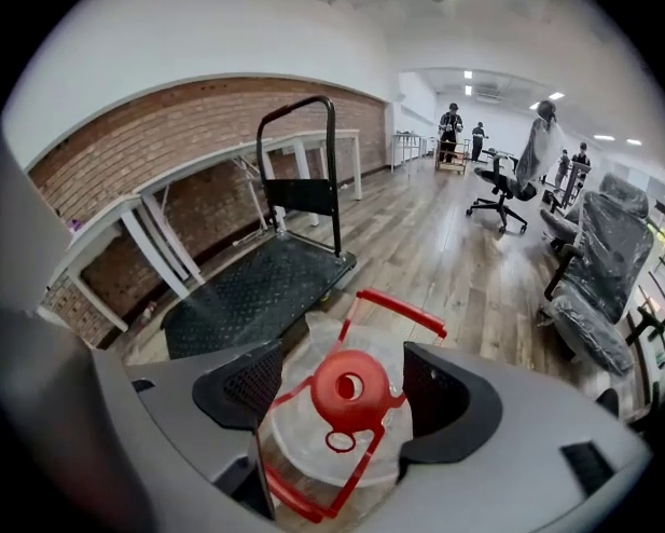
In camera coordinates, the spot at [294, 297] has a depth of 614 mm.
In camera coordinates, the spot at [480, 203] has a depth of 1406 mm.
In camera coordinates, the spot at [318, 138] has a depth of 1044 mm.
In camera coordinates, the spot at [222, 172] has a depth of 1090 mm.
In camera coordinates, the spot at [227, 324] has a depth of 548 mm.
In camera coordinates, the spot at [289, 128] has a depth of 1353 mm.
